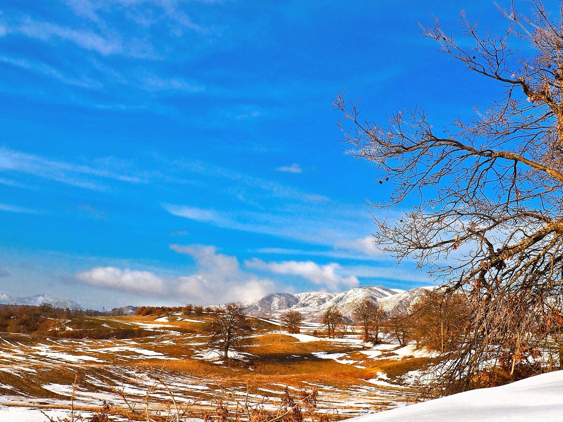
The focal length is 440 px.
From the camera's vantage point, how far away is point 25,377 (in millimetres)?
35557

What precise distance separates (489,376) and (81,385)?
127ft

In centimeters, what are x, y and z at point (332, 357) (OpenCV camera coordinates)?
(821, 2374, 7062)

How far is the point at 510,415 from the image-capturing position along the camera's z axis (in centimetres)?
317

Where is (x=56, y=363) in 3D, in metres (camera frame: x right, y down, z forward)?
(-25.59, 17.36, 49.14)

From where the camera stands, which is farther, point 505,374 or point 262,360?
point 262,360

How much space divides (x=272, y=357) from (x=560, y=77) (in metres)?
67.6

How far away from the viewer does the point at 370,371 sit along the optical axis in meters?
55.3

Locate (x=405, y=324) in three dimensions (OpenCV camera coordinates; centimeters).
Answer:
(233, 213, 820)

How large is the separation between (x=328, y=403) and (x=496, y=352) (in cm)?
2393

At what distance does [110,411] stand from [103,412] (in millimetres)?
235

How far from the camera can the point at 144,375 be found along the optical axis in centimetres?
4856

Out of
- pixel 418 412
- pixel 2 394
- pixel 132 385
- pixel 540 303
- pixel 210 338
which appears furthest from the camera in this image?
pixel 210 338

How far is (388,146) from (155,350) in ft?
236

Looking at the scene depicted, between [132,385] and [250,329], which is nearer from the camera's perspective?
[132,385]

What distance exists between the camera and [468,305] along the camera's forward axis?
7.82 metres

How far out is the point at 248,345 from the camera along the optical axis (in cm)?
7730

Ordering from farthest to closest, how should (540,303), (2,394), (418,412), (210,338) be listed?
1. (210,338)
2. (2,394)
3. (540,303)
4. (418,412)

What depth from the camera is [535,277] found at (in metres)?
7.53

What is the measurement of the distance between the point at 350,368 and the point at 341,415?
44940mm

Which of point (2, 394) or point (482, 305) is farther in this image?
point (2, 394)

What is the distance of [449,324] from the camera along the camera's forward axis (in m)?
8.32

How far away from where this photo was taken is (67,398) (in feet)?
107
